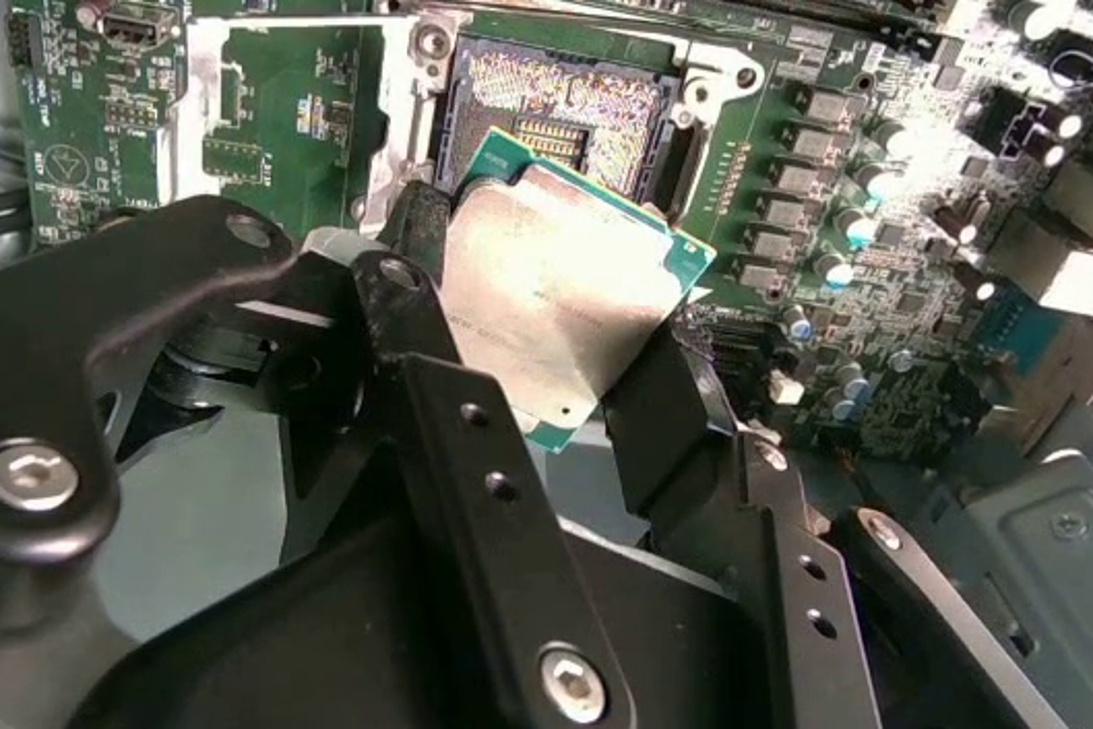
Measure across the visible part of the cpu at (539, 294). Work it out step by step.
True size ≈ 3.9 cm
Edges: (446, 238), (638, 353)
Size in pixels = √((638 − 446)² + (353 − 238)²) = 224 px
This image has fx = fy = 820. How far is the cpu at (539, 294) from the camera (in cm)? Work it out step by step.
Distance = focal length × true size ÷ size in pixels = 820 × 3.9 ÷ 224 = 14.3 cm
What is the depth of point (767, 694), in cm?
7.7
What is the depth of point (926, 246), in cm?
24.3
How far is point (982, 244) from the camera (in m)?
0.243
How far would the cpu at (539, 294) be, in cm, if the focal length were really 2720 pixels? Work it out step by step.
Distance = focal length × true size ÷ size in pixels = 2720 × 3.9 ÷ 224 = 47.4 cm
